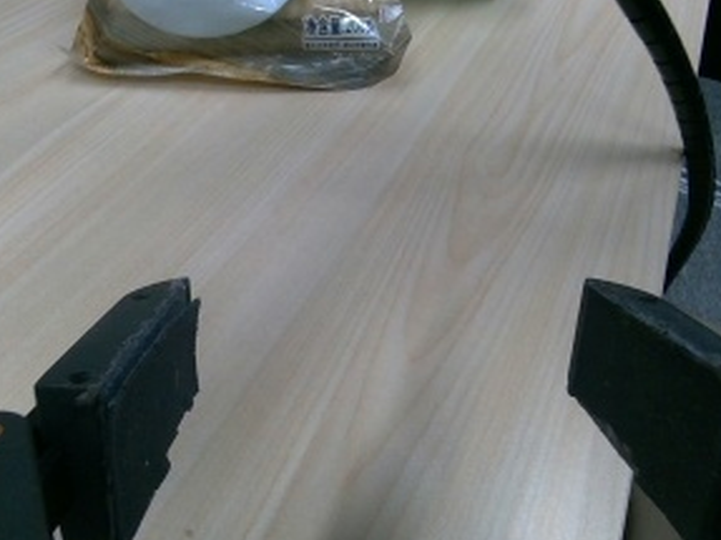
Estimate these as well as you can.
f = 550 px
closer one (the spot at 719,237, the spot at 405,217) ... the spot at 405,217
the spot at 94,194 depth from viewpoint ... 191 mm
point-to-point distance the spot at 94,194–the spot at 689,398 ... 187 mm
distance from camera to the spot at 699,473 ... 73 mm
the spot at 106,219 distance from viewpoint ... 185 mm
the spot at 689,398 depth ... 75 mm
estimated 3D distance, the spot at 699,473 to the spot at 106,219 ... 179 mm
